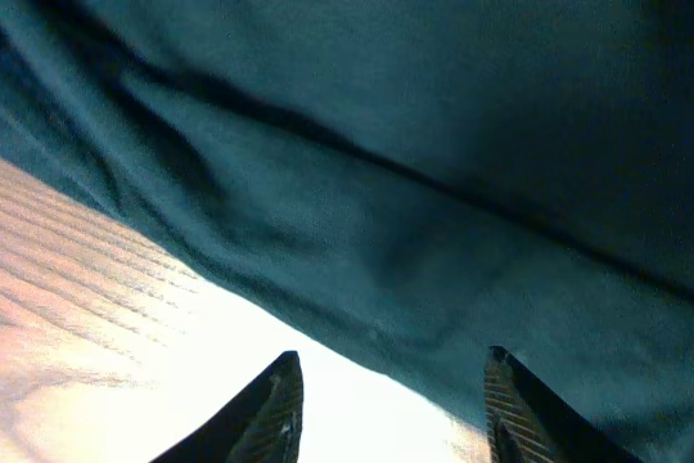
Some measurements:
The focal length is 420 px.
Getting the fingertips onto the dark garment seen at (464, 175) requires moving 2.4 cm right, 3.1 cm up and 5.8 cm forward.
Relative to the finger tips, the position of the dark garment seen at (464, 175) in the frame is higher.
